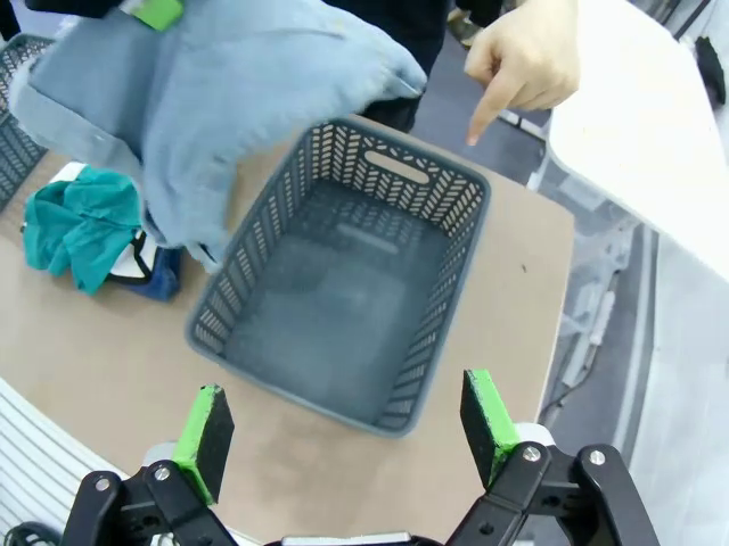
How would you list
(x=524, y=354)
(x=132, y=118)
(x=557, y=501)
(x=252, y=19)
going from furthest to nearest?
(x=524, y=354), (x=132, y=118), (x=252, y=19), (x=557, y=501)

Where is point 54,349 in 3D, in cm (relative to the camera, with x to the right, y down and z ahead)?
(-40.0, 8.5, 42.2)

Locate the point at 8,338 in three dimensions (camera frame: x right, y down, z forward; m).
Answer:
(-0.490, 0.075, 0.411)

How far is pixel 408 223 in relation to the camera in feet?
1.803

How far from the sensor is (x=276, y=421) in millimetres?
442

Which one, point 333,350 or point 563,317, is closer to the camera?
point 333,350

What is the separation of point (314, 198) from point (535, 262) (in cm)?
32.5

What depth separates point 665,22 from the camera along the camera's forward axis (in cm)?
158.4

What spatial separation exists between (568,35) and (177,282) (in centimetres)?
48.1

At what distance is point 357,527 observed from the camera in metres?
0.411

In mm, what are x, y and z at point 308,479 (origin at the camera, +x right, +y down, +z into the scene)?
(-63, 218, 423)

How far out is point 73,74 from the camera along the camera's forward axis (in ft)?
0.585

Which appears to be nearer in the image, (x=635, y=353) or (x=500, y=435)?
(x=500, y=435)

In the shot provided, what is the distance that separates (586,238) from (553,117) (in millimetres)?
979

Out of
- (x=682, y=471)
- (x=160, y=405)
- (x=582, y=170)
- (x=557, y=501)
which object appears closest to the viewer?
(x=557, y=501)

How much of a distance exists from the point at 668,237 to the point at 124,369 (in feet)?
3.076

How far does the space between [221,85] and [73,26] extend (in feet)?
0.365

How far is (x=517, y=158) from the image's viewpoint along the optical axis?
1757mm

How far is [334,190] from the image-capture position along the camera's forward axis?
0.551m

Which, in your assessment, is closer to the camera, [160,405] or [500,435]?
[500,435]

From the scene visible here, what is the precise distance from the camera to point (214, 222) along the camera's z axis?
24.5 cm

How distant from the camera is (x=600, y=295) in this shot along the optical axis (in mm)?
1552

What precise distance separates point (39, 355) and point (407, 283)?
0.498m
